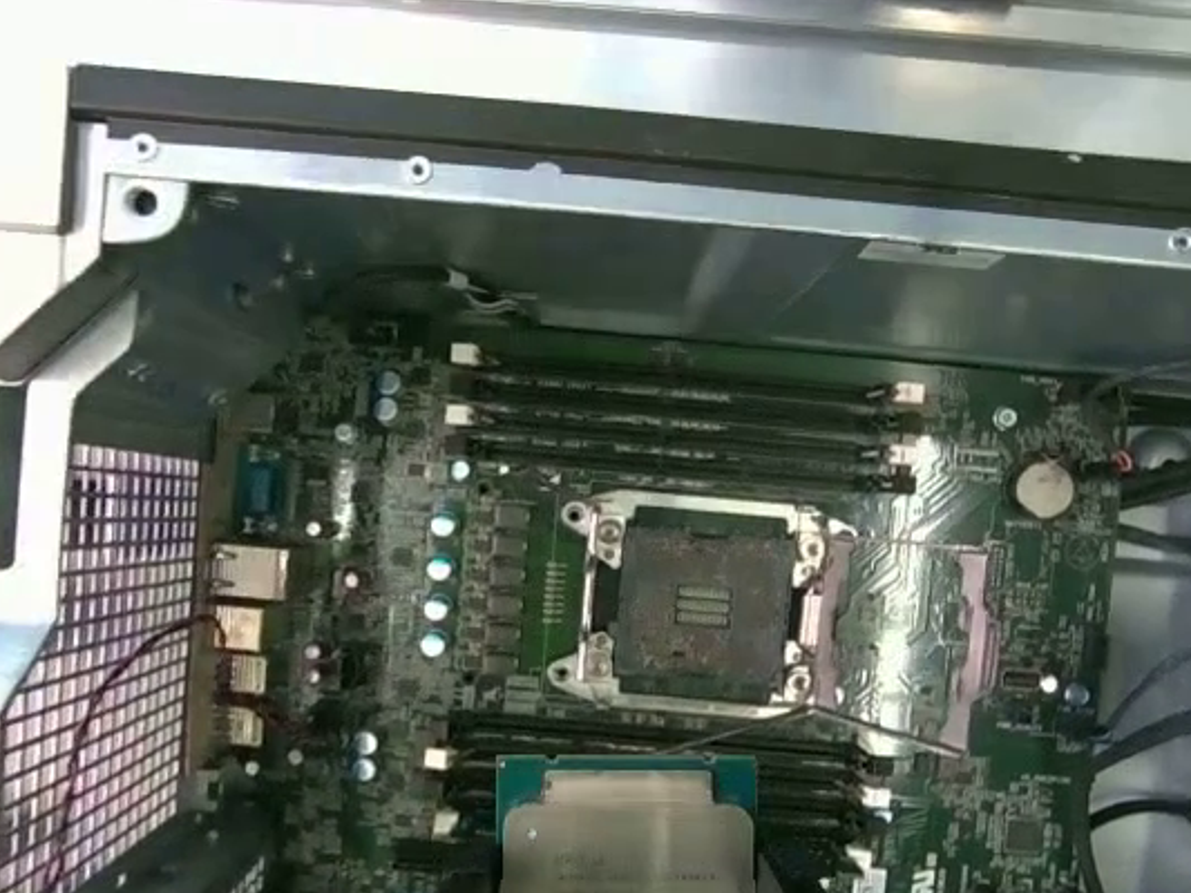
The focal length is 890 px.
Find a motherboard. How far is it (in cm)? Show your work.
Position in the image: (515, 539)
Endpoints: (224, 629), (1102, 654)
Apparent size = sqrt((1102 - 224)^2 + (654 - 629)^2) = 878 px
Physical size: about 29.8 cm
Depth = focal length * physical size / apparent size = 890 * 29.8 / 878 = 30.2 cm
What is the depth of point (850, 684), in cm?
31.2
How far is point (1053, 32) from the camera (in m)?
0.32
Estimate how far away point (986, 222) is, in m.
0.16
